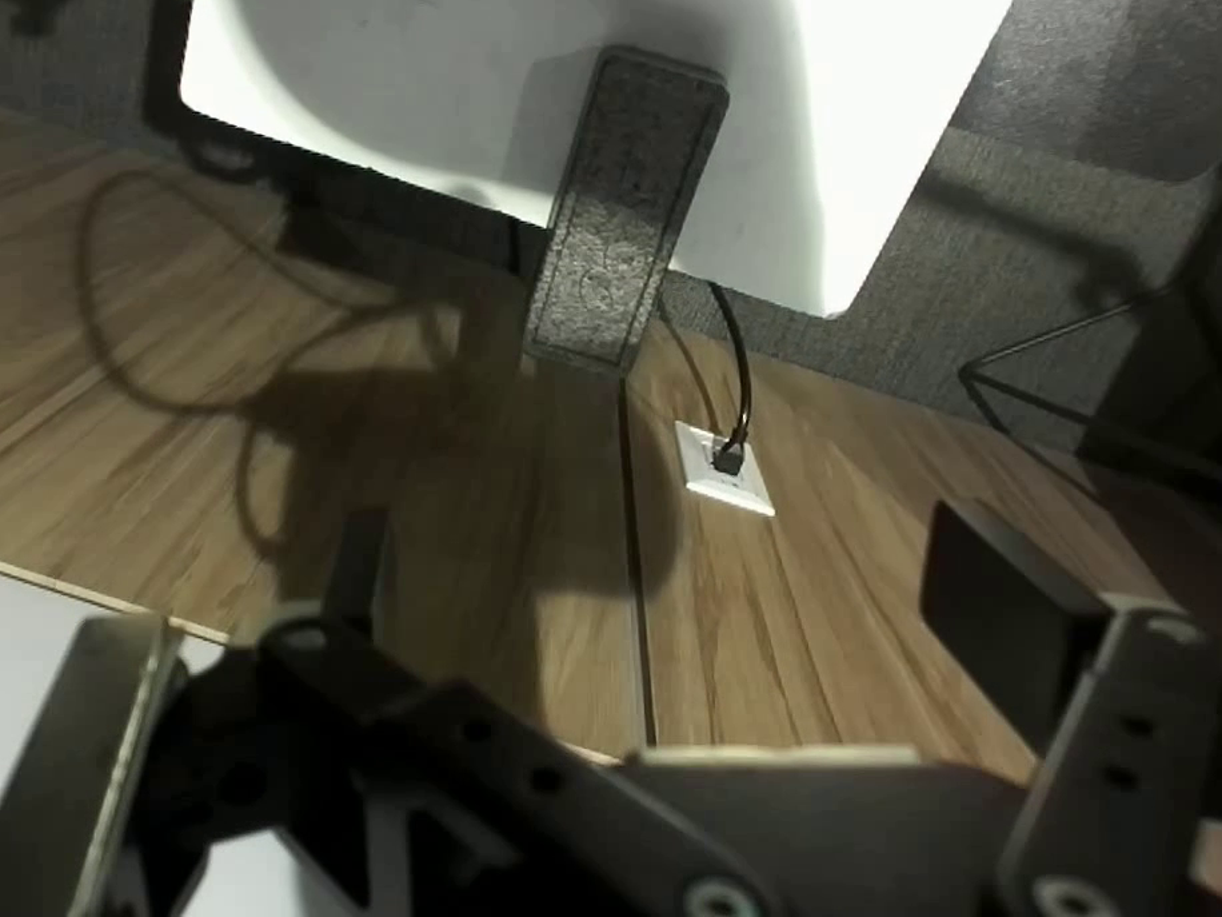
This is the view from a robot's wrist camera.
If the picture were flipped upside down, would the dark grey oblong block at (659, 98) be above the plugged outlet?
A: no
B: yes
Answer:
A
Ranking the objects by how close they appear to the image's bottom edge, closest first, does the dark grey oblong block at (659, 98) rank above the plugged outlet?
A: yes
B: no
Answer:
B
